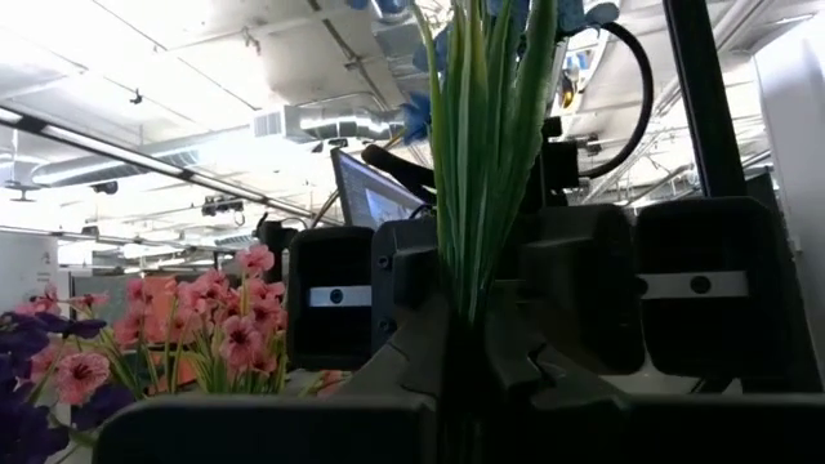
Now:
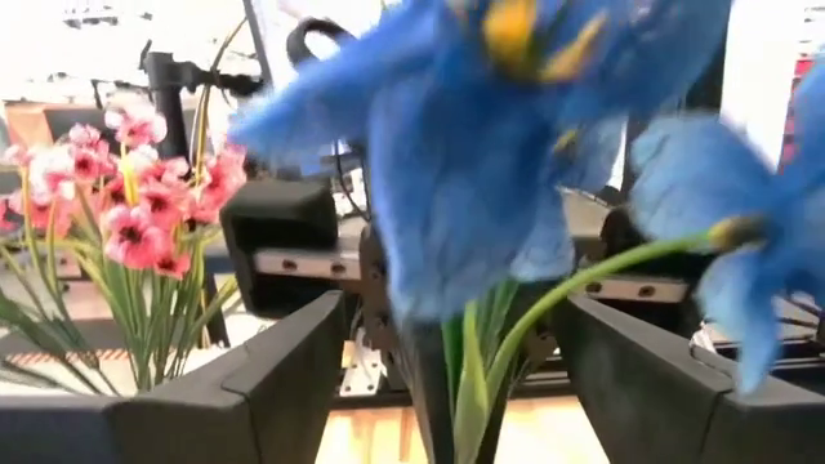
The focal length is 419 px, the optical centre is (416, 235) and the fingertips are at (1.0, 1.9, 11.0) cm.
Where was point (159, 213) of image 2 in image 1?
[260, 321]
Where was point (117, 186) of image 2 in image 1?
[234, 304]
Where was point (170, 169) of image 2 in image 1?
[271, 290]
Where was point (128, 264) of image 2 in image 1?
[232, 361]
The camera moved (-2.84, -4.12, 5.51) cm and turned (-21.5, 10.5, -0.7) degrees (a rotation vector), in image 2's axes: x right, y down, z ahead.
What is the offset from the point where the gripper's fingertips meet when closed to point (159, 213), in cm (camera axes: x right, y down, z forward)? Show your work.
In image 1: (260, 321)
Lens distortion: small
Without the rotation = (260, 321) rotated by (21.5, -10.5, 0.7) degrees = (165, 159)
Parallax in y = 159 - 213 = -54 px
Pixels from centre = 159 - 235 = -76 px
Depth = (focal length × move down - pixels from centre × move ahead) / parallax = (419 × (-4.12) - (-76) × 5.51) / (-54) = (-1726.28 - (-418.76)) / (-54) = -1307.52 / (-54) = 24.2 cm
Right of the camera ≈ -15.0 cm
Down from the camera ≈ -1.3 cm
From the fingertips = (right, down, depth) - fingertips = (-15.0, -1.3, 24.2) - (1.0, 1.9, 11.0) = (-16.0, -3.2, 13.2) cm
Between the fingers? no
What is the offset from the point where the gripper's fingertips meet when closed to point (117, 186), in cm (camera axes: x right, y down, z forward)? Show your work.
In image 1: (234, 304)
Lens distortion: small
Without the rotation = (234, 304) rotated by (21.5, -10.5, 0.7) degrees = (130, 140)
Parallax in y = 140 - 186 = -46 px
Pixels from centre = 140 - 235 = -95 px
Depth = (focal length × move down - pixels from centre × move ahead) / parallax = (419 × (-4.12) - (-95) × 5.51) / (-46) = (-1726.28 - (-523.45)) / (-46) = -1202.83 / (-46) = 26.1 cm
Right of the camera ≈ -18.9 cm
Down from the camera ≈ -3.1 cm
From the fingertips = (right, down, depth) - fingertips = (-18.9, -3.1, 26.1) - (1.0, 1.9, 11.0) = (-19.9, -5.0, 15.1) cm
Between the fingers? no
